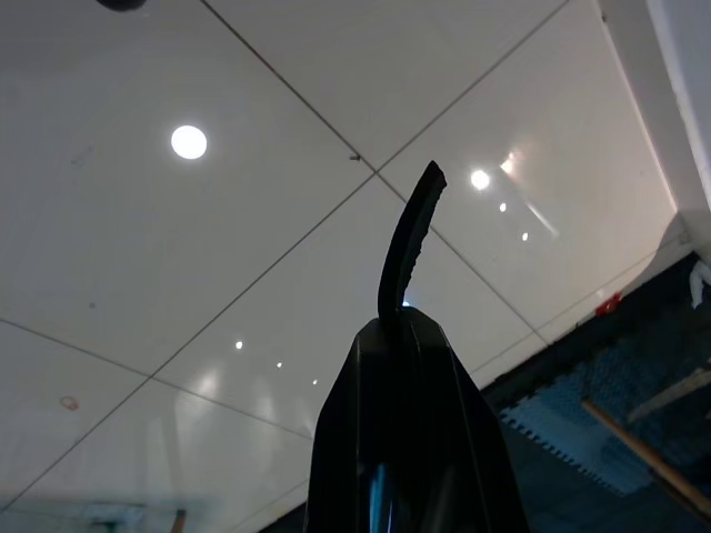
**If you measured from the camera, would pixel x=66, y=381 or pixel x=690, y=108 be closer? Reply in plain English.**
Going with pixel x=690, y=108.

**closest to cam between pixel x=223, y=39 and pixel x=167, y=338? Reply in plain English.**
It looks like pixel x=223, y=39 is nearer.

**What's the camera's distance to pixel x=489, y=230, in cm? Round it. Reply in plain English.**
Maybe 91 centimeters.

